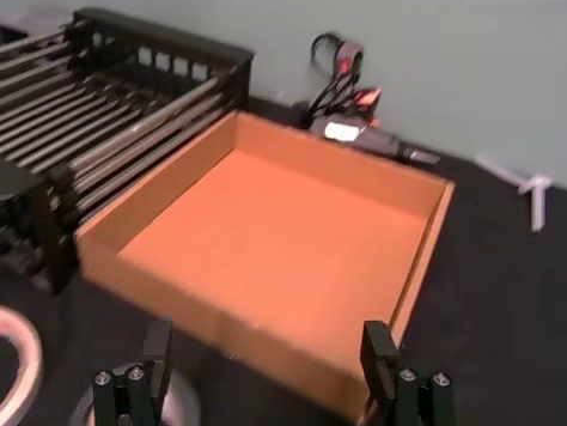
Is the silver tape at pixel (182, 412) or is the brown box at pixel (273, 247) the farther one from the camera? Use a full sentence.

Between the silver tape at pixel (182, 412) and the brown box at pixel (273, 247), the object deeper in the scene is the brown box.

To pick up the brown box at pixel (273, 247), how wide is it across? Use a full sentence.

The brown box at pixel (273, 247) measures 200mm across.

